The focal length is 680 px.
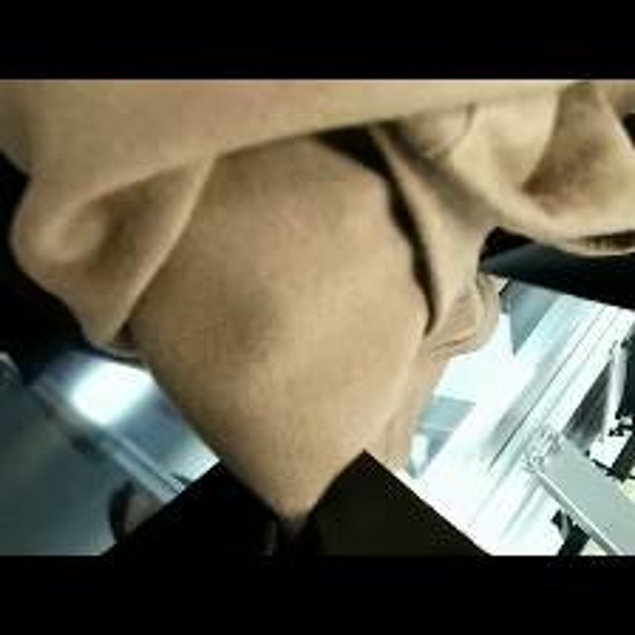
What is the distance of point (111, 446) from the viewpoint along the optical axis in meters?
0.19

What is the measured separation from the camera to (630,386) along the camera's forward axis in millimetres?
571

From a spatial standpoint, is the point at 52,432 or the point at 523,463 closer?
the point at 52,432

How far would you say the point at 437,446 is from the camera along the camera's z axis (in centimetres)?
38.1

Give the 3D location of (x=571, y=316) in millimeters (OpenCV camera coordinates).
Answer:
(187, -8, 463)

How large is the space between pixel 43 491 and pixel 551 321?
1.138 ft

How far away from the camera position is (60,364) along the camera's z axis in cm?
16.8

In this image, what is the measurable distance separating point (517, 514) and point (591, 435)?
0.10 meters

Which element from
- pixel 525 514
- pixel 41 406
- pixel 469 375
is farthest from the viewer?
pixel 525 514

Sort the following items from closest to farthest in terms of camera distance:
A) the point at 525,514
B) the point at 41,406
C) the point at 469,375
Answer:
the point at 41,406, the point at 469,375, the point at 525,514

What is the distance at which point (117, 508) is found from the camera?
0.20m

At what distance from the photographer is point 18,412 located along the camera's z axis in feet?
0.54

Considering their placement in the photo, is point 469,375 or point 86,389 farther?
point 469,375

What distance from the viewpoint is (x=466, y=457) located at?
41.4 centimetres

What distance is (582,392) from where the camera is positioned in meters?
0.49

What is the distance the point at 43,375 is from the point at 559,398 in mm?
403

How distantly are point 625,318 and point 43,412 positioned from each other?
1.510 feet

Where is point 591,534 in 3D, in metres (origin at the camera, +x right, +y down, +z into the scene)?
(0.183, 0.128, 0.422)

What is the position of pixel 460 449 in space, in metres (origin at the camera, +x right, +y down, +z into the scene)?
(0.097, 0.072, 0.402)

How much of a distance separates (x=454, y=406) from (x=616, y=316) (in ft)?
0.67

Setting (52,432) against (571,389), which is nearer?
(52,432)

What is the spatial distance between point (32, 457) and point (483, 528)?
0.35m

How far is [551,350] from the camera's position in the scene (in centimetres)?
46.6
